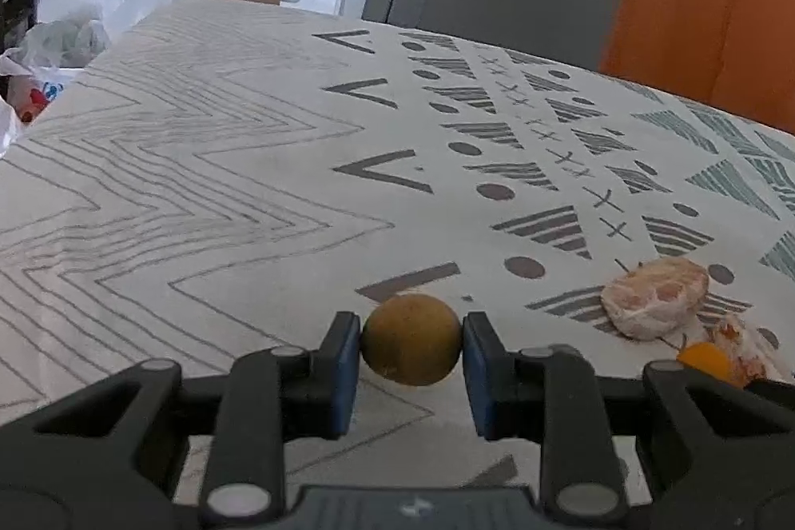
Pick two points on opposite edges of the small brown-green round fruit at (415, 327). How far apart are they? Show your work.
Physical size ≈ 2.3 cm
Edges: (398, 382), (426, 296)
Size in the image = √((426 − 398)² + (382 − 296)²) = 90 px
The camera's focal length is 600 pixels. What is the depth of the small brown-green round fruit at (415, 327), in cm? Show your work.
Distance from the camera = focal length × physical size / size in the image = 600 × 2.3 / 90 = 15.3 cm
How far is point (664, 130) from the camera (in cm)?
43.2
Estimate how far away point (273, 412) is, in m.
0.080
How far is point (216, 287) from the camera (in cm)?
18.8
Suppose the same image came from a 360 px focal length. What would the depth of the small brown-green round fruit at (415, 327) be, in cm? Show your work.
Distance from the camera = focal length × physical size / size in the image = 360 × 2.3 / 90 = 9.2 cm
